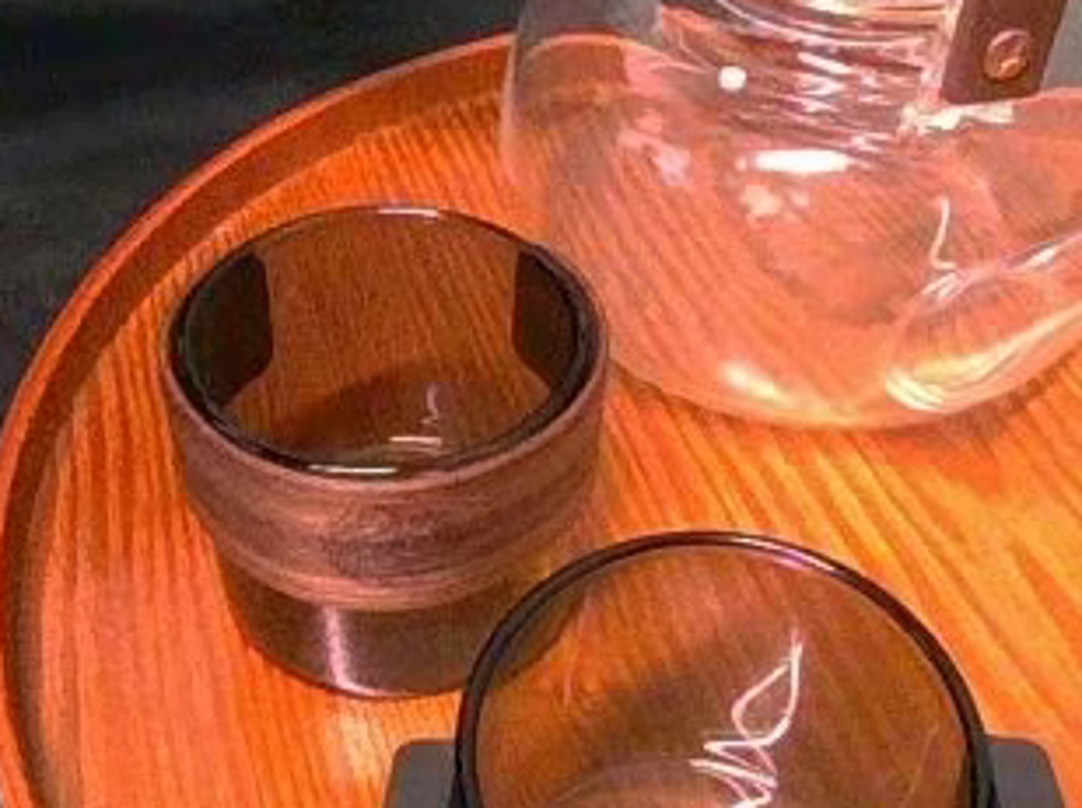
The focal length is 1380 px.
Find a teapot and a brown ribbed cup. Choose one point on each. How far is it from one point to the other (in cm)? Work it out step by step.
Teapot: pixel (828, 124), depth ≈ 25.5 cm
Brown ribbed cup: pixel (386, 372), depth ≈ 27.0 cm
Difference across the image ≈ 9.6 cm
Depth difference = 27.0 − 25.5 = 1.5 cm
Straight-line distance = √(difference across the image² + depth difference²) = √(9.6² + 1.5²) = 9.7 cm
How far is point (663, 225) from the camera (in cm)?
26.7
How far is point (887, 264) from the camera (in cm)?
25.8
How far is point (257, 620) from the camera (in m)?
0.23
